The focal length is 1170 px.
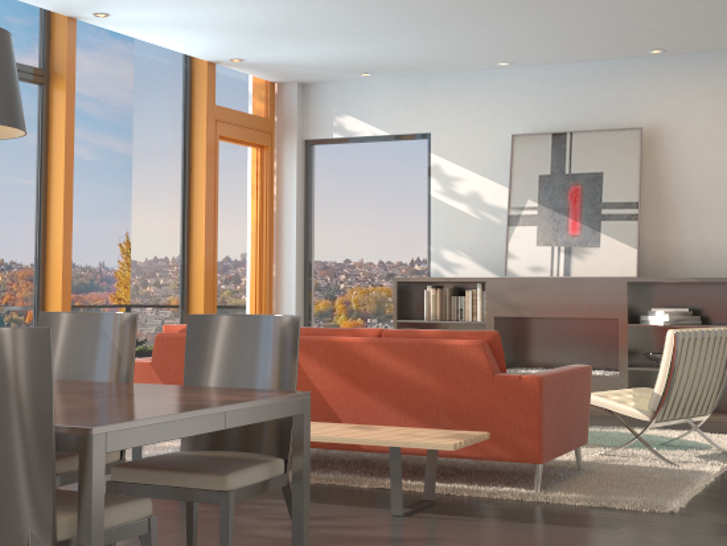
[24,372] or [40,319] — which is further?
[40,319]

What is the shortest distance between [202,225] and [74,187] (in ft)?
5.31

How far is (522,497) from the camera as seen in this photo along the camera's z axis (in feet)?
19.6

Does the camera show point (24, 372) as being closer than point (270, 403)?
Yes

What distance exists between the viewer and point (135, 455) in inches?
243

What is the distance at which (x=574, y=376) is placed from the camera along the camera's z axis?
252 inches

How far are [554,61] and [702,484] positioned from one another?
5313 millimetres

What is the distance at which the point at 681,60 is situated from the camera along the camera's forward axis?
33.8 feet

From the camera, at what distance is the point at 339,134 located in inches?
463

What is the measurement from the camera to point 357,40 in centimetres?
979

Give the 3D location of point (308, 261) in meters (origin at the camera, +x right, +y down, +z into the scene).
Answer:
(-0.56, -0.12, 11.94)

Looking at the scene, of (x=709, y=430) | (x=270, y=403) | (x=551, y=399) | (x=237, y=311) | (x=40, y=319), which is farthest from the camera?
(x=237, y=311)

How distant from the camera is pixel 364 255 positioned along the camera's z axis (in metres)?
11.7

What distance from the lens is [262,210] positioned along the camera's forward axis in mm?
11768

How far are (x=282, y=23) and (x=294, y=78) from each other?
8.09 ft

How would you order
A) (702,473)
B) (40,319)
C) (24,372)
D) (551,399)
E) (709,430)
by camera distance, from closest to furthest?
(24,372) → (40,319) → (551,399) → (702,473) → (709,430)

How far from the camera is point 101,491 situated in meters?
3.02

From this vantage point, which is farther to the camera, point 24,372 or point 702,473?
point 702,473

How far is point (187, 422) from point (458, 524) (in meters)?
2.31

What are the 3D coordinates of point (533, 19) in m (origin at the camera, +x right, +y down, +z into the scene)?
(1.31, -1.96, 8.98)

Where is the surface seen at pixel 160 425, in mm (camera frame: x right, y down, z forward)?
(-558, 417, 3252)

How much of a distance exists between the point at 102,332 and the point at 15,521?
1.76m

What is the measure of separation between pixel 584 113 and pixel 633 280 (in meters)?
1.78
